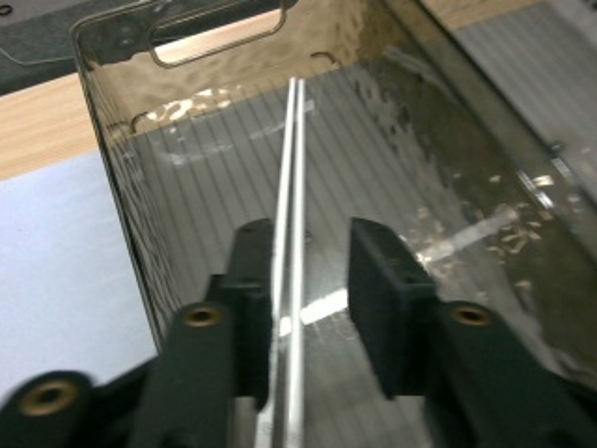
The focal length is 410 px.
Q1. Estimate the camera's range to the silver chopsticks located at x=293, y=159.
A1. approximately 9.8 in

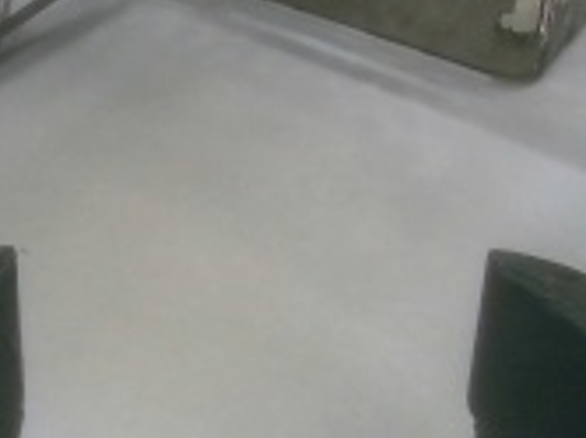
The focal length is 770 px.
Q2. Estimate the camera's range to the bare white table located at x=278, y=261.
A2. approximately 10.1 in

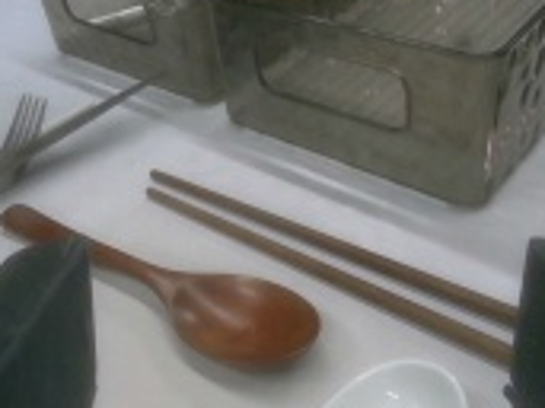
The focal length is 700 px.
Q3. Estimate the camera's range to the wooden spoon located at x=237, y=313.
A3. approximately 10.0 in

